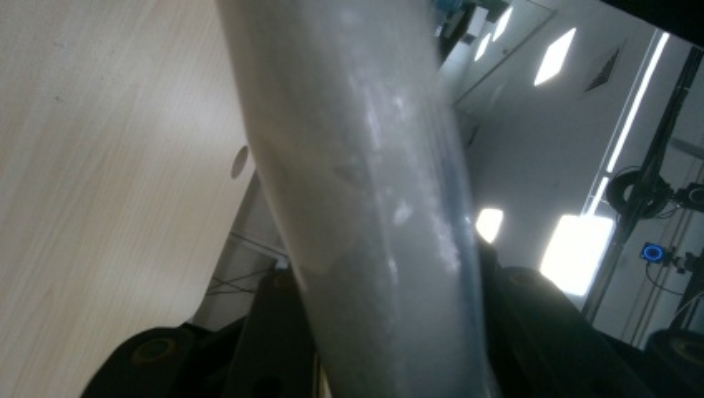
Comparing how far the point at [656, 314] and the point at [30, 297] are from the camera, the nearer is the point at [30, 297].
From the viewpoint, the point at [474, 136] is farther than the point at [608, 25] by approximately 3.0 ft.
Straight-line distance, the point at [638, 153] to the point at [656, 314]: 3.9 ft.
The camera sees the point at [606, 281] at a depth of 8.6 ft.
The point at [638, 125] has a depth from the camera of 9.0 ft.
